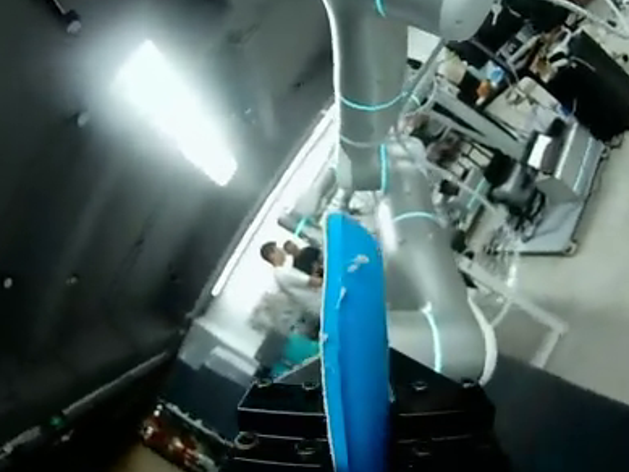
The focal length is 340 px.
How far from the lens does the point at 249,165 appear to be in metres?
4.28

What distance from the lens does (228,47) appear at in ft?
8.37

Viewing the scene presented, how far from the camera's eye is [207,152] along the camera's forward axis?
2.54 m

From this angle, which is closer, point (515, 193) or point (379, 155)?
point (379, 155)

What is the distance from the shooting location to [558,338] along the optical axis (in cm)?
120.3

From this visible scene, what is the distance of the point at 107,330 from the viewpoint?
10.655 feet

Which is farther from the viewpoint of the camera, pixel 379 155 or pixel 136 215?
pixel 136 215

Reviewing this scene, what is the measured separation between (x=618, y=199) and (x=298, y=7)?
3.21 m

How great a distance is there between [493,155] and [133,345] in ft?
14.62

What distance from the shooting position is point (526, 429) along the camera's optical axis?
366mm

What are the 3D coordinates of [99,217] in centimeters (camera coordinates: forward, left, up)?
(246.7, 182.6, 14.4)

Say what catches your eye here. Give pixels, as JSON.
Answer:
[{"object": "blue insole", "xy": [354, 400]}]

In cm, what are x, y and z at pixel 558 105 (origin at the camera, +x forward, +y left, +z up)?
(165.2, -152.6, 84.2)

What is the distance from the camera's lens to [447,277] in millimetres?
352

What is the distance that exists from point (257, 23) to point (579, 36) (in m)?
2.52

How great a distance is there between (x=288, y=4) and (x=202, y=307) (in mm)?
3704

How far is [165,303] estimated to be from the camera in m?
4.24

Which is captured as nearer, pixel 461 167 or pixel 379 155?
pixel 379 155
